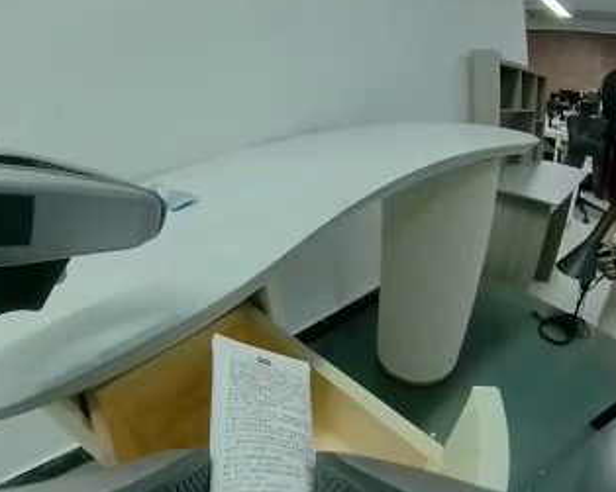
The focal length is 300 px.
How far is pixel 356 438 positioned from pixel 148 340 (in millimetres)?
235

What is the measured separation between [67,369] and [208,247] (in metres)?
0.135

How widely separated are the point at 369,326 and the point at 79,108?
1.194 meters

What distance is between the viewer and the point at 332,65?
34.46 inches

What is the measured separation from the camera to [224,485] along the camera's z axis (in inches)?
3.26

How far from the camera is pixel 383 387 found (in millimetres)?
928

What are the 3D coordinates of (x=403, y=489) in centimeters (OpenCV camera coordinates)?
(3.0, 6.6, 6.6)

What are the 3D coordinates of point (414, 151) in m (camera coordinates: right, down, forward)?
(0.173, -0.154, 0.479)

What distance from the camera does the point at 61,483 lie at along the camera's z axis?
47mm

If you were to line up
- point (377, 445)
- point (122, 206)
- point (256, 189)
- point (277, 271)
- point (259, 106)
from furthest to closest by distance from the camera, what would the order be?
point (259, 106)
point (256, 189)
point (377, 445)
point (277, 271)
point (122, 206)

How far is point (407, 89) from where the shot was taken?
3.557ft

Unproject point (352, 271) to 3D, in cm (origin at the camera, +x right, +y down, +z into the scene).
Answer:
(17.6, 9.9, 118.2)

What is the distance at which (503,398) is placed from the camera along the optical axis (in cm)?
82.3

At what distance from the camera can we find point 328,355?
1073 mm

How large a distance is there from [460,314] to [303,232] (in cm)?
76.0

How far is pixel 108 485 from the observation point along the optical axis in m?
0.054

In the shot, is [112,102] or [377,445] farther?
[112,102]

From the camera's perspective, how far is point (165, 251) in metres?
0.234

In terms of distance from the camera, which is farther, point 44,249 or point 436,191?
point 436,191

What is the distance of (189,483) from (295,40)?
97.0cm

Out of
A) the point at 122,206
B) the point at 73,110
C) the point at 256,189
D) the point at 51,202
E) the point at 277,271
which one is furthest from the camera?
the point at 73,110

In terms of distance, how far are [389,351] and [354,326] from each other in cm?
28.1
